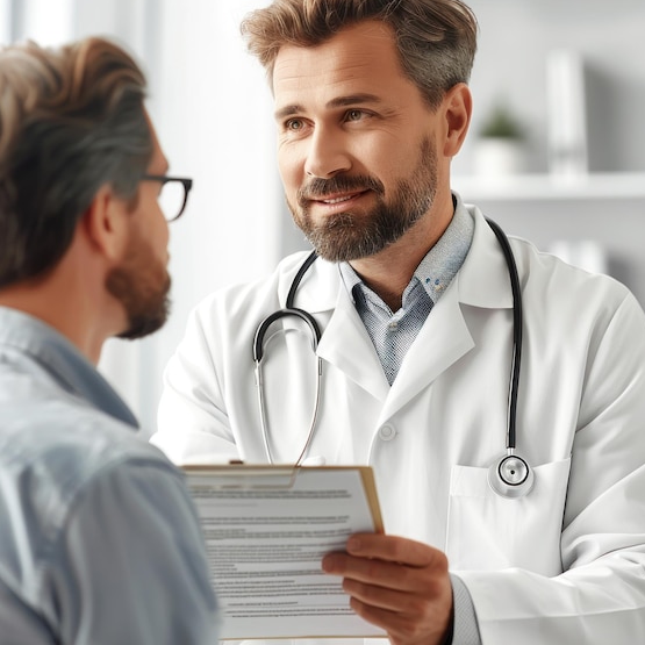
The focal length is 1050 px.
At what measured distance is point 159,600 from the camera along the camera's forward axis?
0.71 meters

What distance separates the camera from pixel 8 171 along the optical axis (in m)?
0.80

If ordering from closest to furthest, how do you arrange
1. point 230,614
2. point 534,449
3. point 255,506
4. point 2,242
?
point 2,242 → point 255,506 → point 230,614 → point 534,449

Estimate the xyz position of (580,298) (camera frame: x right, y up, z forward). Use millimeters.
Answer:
(401, 38, 1635)

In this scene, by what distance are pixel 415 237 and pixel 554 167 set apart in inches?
51.9

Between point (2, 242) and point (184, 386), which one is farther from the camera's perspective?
point (184, 386)

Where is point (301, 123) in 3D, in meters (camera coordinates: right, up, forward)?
(-0.03, 0.33, 1.75)

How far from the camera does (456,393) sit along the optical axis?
1560 mm

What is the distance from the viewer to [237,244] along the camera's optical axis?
292 centimetres

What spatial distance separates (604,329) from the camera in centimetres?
160

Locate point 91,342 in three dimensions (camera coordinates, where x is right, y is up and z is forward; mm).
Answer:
(-197, -17, 899)

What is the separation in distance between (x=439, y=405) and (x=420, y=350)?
0.09 metres

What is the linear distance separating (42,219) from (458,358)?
0.88 m

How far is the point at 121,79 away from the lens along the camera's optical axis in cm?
86

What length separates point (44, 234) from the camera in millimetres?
820

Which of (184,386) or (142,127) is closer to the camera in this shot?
(142,127)

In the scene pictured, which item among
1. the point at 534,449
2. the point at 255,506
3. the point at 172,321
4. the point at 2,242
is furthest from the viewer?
the point at 172,321

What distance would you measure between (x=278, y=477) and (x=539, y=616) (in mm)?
549

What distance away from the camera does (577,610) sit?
136cm

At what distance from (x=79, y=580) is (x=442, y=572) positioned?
64cm

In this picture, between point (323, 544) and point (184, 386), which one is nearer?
point (323, 544)

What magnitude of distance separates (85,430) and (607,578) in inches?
35.2

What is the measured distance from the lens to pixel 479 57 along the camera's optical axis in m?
2.99
